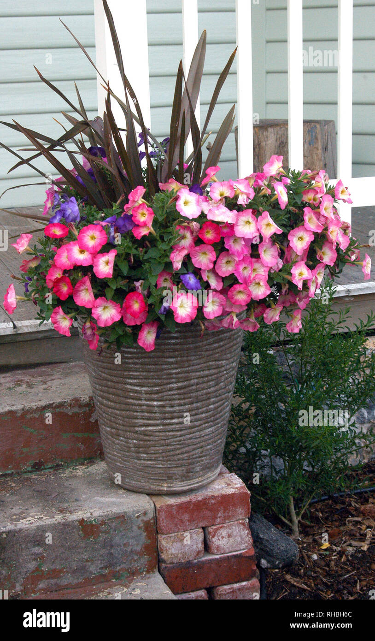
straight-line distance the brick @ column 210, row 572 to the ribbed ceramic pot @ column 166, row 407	0.4 m
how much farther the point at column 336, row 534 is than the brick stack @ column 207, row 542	0.3 m
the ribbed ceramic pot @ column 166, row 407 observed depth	1.9 m
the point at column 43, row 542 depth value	1.9 m
